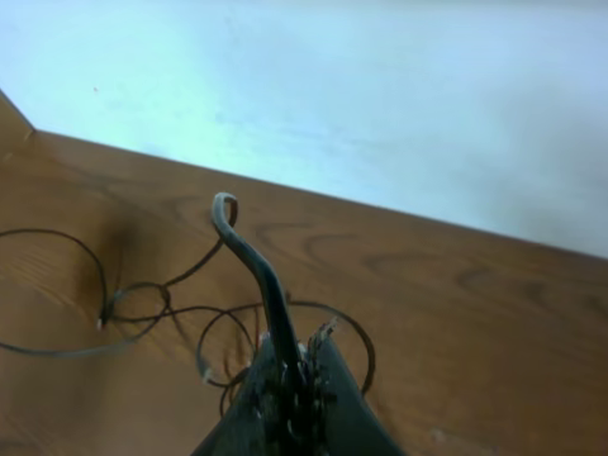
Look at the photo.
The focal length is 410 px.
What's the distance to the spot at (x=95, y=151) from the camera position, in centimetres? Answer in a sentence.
In this image, the depth of the spot at (x=95, y=151) is roughly 92 centimetres.
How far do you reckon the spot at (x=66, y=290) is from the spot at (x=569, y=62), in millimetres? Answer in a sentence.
The spot at (x=66, y=290) and the spot at (x=569, y=62) are 792 millimetres apart.
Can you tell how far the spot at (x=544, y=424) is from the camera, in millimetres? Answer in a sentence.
The spot at (x=544, y=424) has a depth from the camera of 485 millimetres.
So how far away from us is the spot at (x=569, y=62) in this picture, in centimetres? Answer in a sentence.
From the lens, the spot at (x=569, y=62) is about 39 centimetres away.
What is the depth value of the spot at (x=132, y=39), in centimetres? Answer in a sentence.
The camera sees the spot at (x=132, y=39) at a depth of 61 centimetres.
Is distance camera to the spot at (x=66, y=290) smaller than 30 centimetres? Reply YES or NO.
NO
